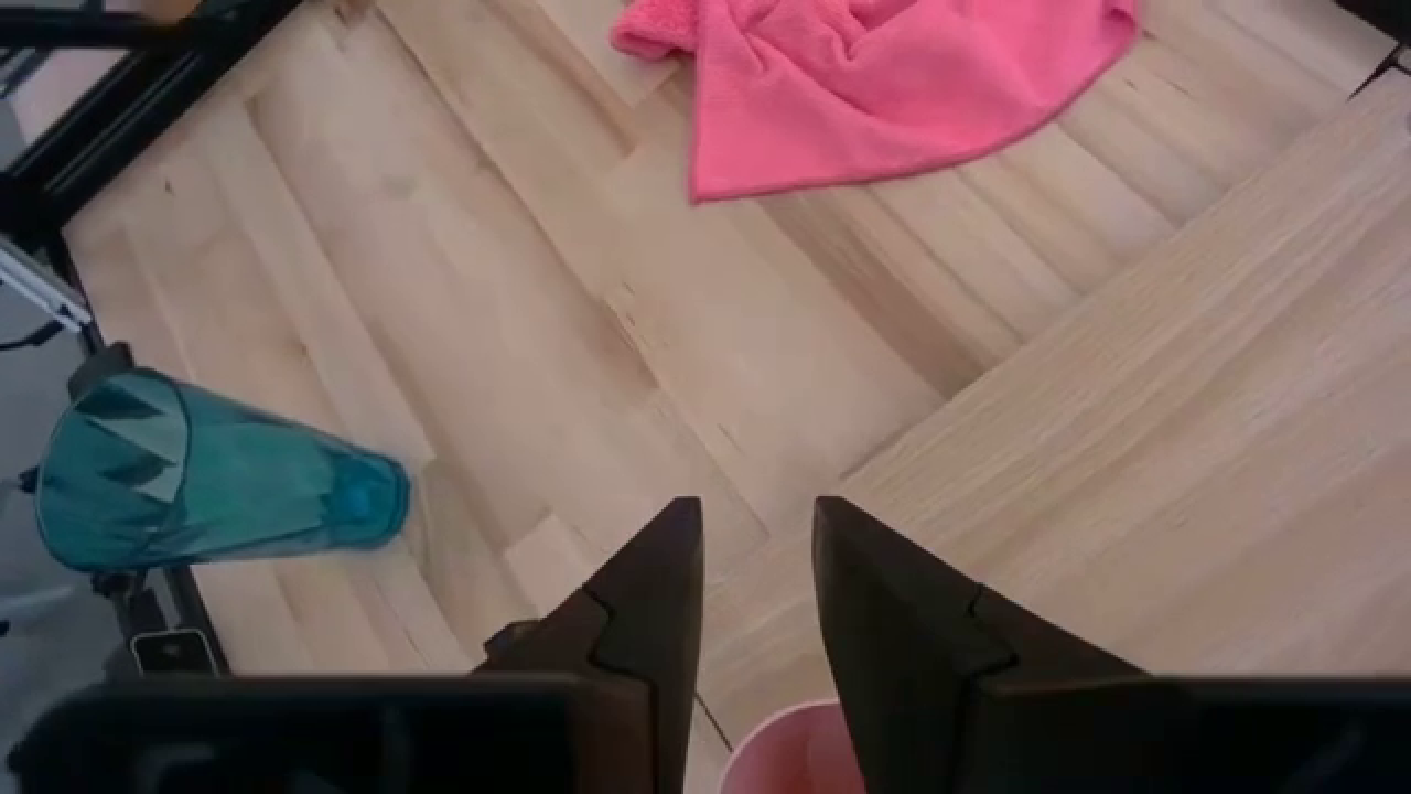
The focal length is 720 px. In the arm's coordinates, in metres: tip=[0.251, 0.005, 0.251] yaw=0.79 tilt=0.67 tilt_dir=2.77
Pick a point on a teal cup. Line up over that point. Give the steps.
Teal cup: pixel (188, 481)
Going straight down, the gripper lands at: (882, 569)
Error right in the picture ≈ -0.269 m
Error up in the picture ≈ 0.031 m
Picture right, in the arm's axes = (cos(yaw), sin(yaw)) = (cos(0.79), sin(0.79)) = (0.704, 0.710)
Picture up, in the arm's axes = (-sin(yaw), cos(yaw)) = (-0.710, 0.704)
Move = error right × picture right + error up × picture up = -0.269 × (0.704, 0.710) + 0.031 × (-0.710, 0.704) = (-0.211, -0.169) m
New position = tip + move = (0.251, 0.005) + (-0.211, -0.169) = (0.040, -0.164) m
Length of the move = √((-0.211)² + (-0.169)²) = 0.270 m
Lined up already (within 0.02 m)? 0.270 ≥ 0.02, so no
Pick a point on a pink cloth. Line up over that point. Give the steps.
Pink cloth: pixel (854, 89)
Going straight down, the gripper lands at: (882, 569)
Error right in the picture ≈ 0.001 m
Error up in the picture ≈ 0.262 m
Picture right, in the arm's axes = (cos(yaw), sin(yaw)) = (cos(0.79), sin(0.79)) = (0.704, 0.710)
Picture up, in the arm's axes = (-sin(yaw), cos(yaw)) = (-0.710, 0.704)
Move = error right × picture right + error up × picture up = 0.001 × (0.704, 0.710) + 0.262 × (-0.710, 0.704) = (-0.185, 0.185) m
New position = tip + move = (0.251, 0.005) + (-0.185, 0.185) = (0.066, 0.190) m
Length of the move = √((-0.185)² + 0.185²) = 0.262 m
Lined up already (within 0.02 m)? 0.262 ≥ 0.02, so no
